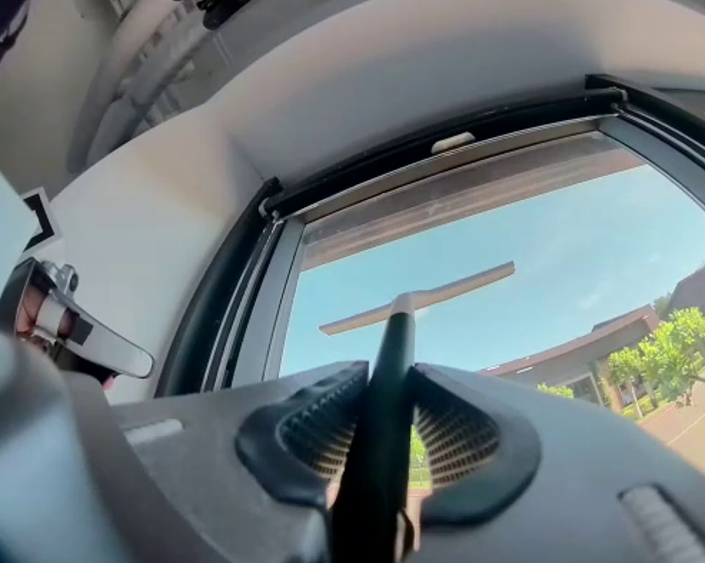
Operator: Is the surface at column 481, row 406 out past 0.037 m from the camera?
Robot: yes
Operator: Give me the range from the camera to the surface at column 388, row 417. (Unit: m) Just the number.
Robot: 0.092
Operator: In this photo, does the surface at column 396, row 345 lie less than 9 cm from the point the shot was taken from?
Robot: no
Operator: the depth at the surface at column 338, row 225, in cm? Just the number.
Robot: 49.3
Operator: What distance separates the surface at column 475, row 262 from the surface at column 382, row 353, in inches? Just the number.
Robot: 10.5
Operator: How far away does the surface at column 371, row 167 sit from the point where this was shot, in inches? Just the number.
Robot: 13.9
